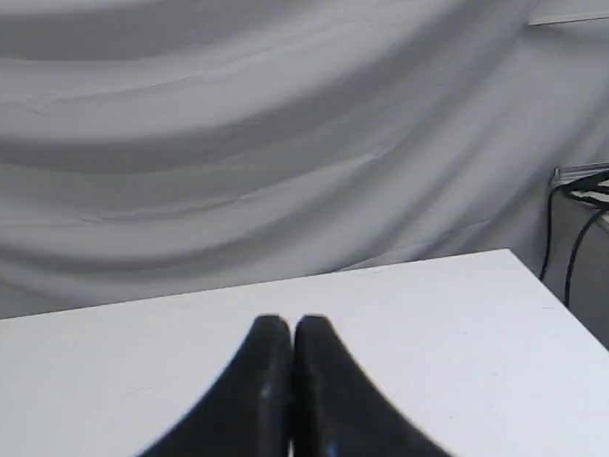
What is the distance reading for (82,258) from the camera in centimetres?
125.6

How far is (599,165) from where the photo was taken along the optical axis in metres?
1.242

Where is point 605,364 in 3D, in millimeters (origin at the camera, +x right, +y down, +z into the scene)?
(223, 100, 506)

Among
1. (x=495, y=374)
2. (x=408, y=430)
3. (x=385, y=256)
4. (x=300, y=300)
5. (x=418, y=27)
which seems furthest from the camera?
(x=385, y=256)

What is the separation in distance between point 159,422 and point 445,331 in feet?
0.805

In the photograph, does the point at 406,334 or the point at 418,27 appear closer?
the point at 406,334

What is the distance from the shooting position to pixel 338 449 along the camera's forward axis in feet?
0.239

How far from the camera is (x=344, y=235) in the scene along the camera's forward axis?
4.159 ft

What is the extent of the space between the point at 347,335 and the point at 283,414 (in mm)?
500

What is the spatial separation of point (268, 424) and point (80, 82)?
3.775ft

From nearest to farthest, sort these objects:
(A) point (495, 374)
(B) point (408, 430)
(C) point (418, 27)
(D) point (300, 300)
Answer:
(B) point (408, 430) < (A) point (495, 374) < (D) point (300, 300) < (C) point (418, 27)

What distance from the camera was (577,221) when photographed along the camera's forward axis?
1.136 meters

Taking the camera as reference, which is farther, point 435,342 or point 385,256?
point 385,256

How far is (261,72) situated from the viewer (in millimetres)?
1121

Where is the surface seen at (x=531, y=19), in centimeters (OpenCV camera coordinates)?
(38.6, -35.6, 113.2)

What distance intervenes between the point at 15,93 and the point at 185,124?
298 mm

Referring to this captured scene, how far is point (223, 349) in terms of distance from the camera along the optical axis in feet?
1.925

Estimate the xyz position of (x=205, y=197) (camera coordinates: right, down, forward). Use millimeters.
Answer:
(-184, -57, 1230)

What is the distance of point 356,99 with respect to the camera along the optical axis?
115.1 cm

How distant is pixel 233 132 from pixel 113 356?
63.0 cm

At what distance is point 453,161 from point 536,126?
157 mm

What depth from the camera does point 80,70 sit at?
1.125 m
